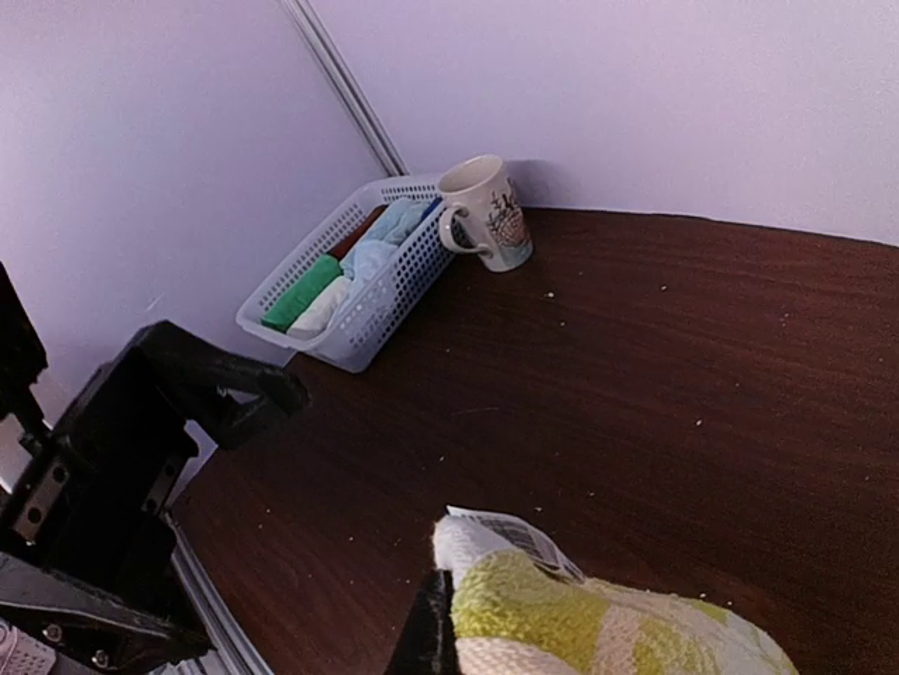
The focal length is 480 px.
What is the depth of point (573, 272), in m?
0.582
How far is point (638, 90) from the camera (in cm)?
47.2
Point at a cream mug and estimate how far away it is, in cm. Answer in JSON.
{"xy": [475, 189], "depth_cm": 54.9}
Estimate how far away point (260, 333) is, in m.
0.609
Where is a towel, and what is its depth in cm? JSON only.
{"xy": [523, 619], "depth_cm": 6.6}
